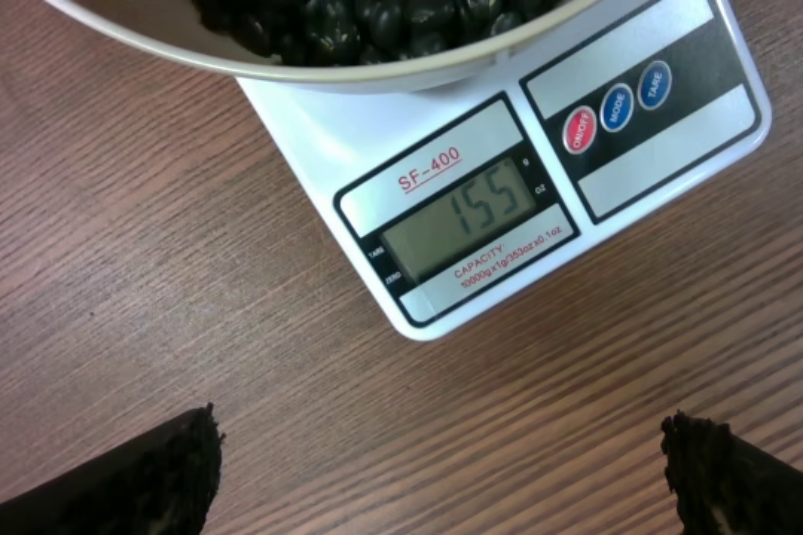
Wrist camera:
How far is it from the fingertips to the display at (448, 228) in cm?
8.5

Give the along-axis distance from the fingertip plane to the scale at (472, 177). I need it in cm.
8.9

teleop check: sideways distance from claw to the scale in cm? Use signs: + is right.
+0.6

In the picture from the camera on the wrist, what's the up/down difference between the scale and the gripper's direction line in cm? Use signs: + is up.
+2.8

